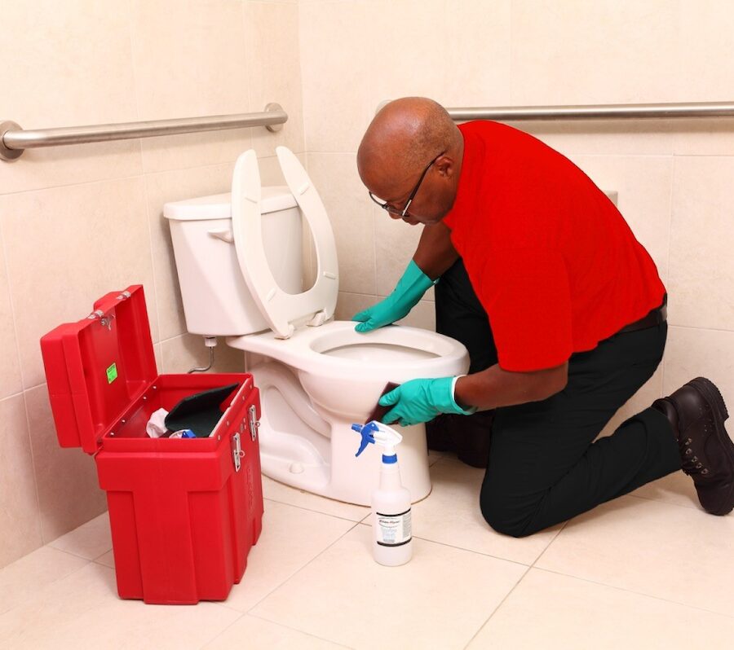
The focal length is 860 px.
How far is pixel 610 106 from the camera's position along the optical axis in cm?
186

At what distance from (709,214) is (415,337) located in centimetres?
71

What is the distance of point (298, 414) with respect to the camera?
203 cm

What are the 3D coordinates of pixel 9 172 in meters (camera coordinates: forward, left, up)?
(1.59, 0.67, 0.28)

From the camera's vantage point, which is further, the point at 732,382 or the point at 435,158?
the point at 732,382

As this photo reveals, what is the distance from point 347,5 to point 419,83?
29 cm

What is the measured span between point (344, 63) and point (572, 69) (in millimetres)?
630

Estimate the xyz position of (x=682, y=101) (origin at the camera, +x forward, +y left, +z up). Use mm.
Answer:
(1857, -684, 486)

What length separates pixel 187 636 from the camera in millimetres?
1424

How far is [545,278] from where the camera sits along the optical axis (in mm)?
1427

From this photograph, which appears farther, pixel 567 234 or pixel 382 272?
pixel 382 272

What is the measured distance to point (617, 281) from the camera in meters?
1.60

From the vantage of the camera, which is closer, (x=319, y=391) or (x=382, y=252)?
(x=319, y=391)

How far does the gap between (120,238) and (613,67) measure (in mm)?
1156

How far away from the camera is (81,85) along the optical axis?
1731 millimetres

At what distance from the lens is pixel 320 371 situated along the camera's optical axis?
5.78 feet

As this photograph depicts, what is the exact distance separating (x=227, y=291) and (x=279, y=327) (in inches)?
5.7

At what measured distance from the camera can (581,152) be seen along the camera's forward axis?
200 cm

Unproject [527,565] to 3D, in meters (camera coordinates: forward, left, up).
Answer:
(1.60, -0.30, -0.45)

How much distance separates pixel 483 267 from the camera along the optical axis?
1.48 meters

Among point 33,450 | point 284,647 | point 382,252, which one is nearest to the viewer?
point 284,647

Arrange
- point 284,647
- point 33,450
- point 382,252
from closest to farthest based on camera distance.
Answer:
1. point 284,647
2. point 33,450
3. point 382,252

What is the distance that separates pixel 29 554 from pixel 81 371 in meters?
0.52
